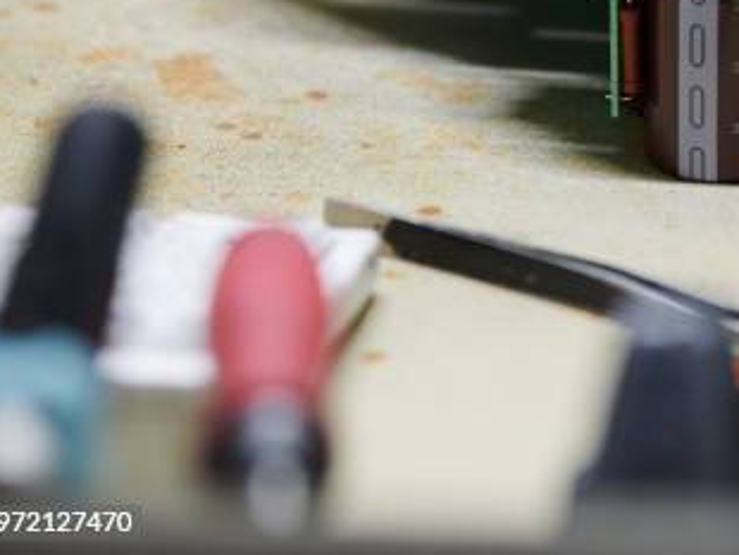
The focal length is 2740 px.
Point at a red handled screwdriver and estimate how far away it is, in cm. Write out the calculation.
Position in the image: (270, 379)
Edge pixels: (268, 229), (272, 534)
Apparent size = √((272 - 268)² + (534 - 229)²) = 305 px
Actual size ≈ 5.3 cm
Distance = focal length × actual size / apparent size = 2740 × 5.3 / 305 = 47.6 cm
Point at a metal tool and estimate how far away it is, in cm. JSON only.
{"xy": [556, 272], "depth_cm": 60.6}
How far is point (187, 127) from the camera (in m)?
0.707
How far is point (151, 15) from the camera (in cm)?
79.1
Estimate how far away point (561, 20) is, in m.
0.807
